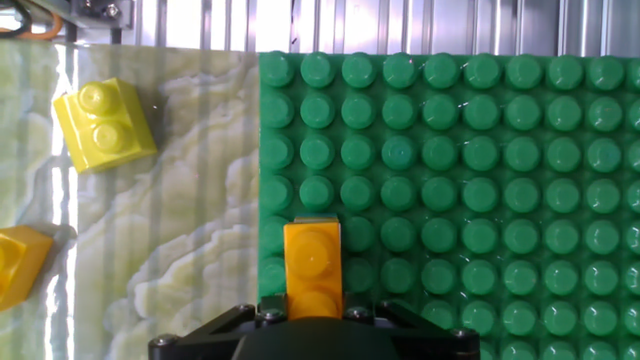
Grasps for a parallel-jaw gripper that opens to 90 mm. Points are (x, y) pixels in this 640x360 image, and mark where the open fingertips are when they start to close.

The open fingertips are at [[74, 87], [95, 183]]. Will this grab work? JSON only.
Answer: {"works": true}

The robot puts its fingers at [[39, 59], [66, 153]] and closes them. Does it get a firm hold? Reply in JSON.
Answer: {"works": false, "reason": "slips"}

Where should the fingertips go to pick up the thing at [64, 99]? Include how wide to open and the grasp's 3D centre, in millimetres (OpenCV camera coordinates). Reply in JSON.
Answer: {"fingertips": [[99, 73], [121, 175]], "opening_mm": 87, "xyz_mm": [-177, -43, 376]}

